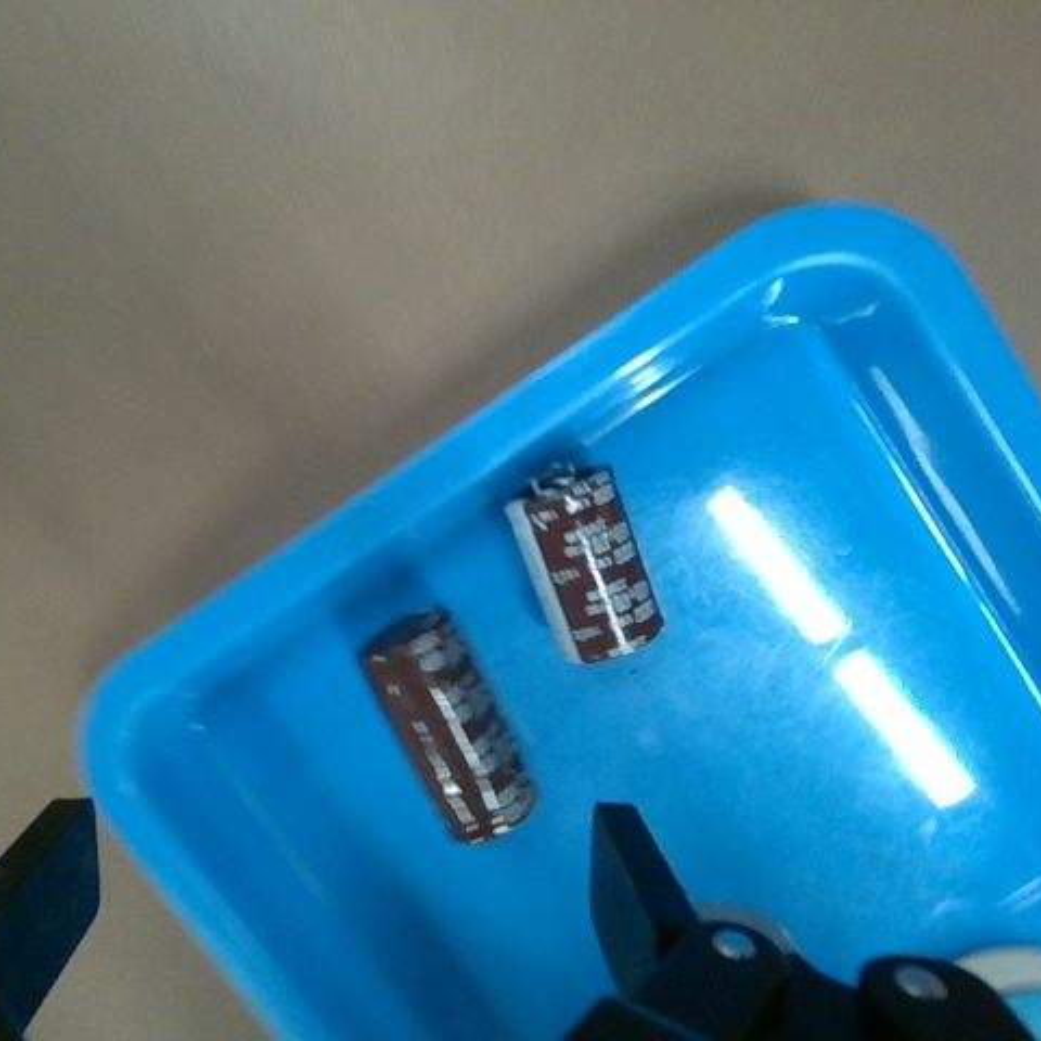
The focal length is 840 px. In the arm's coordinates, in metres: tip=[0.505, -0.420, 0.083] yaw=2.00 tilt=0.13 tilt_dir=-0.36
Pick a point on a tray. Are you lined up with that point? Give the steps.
Tray: at (846, 731)
Spot straight below the gripper: (381, 718)
Gap right in the picture: about 0.132 m
Gap up in the picture: about -0.013 m
Picture right, in the arm's axes = (cos(yaw), sin(yaw)) = (cos(2.00), sin(2.00)) = (-0.416, 0.909)
Picture up, in the arm's axes = (-sin(yaw), cos(yaw)) = (-0.909, -0.416)
Move = gap right * picture right + gap up * picture up = 0.132 * (-0.416, 0.909) + (-0.013) * (-0.909, -0.416) = (-0.043, 0.125) m
Goal = tip + move = (0.505, -0.420) + (-0.043, 0.125) = (0.462, -0.295) m
Length of the move = sqrt((-0.043)^2 + 0.125^2) = 0.132 m
Lined up (within 0.02 m)? 0.132 >= 0.02, so no
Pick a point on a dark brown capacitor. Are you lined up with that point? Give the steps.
Dark brown capacitor: at (437, 699)
Spot straight below the gripper: (381, 718)
Gap right in the picture: about 0.015 m
Gap up in the picture: about 0.007 m
Picture right, in the arm's axes = (cos(yaw), sin(yaw)) = (cos(2.00), sin(2.00)) = (-0.416, 0.909)
Picture up, in the arm's axes = (-sin(yaw), cos(yaw)) = (-0.909, -0.416)
Move = gap right * picture right + gap up * picture up = 0.015 * (-0.416, 0.909) + 0.007 * (-0.909, -0.416) = (-0.013, 0.011) m
Goal = tip + move = (0.505, -0.420) + (-0.013, 0.011) = (0.492, -0.409) m
Length of the move = sqrt((-0.013)^2 + 0.011^2) = 0.017 m
Lined up (within 0.02 m)? 0.017 < 0.02, so yes
